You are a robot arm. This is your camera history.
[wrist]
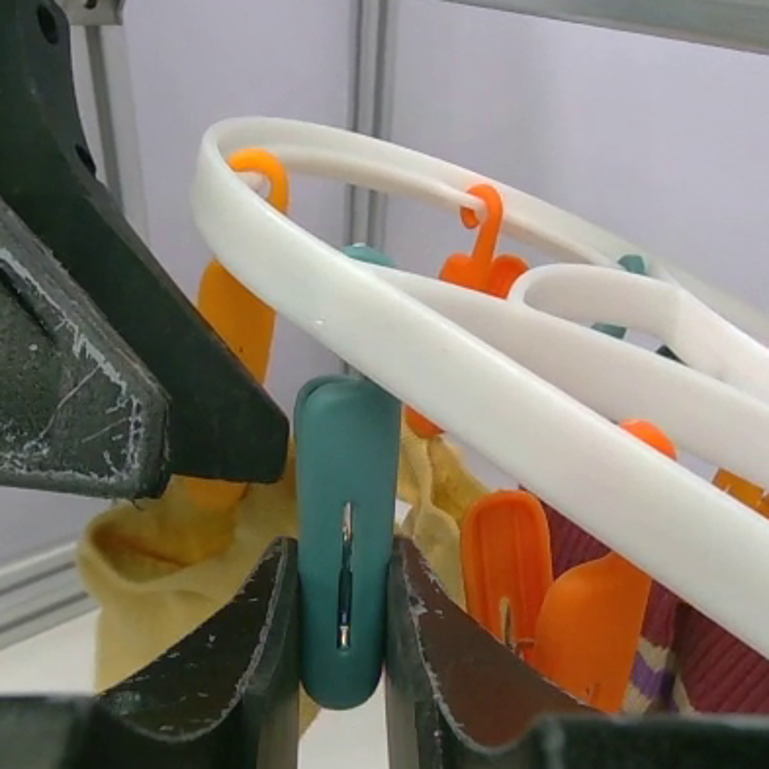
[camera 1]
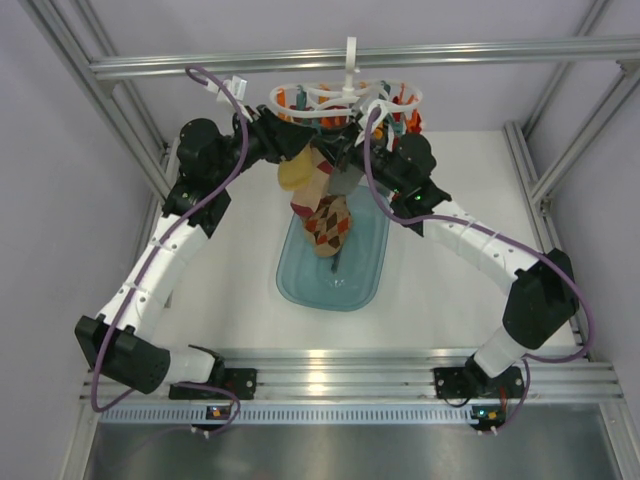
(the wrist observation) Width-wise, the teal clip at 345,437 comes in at 14 millimetres.
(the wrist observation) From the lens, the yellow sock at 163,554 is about 155 millimetres away.
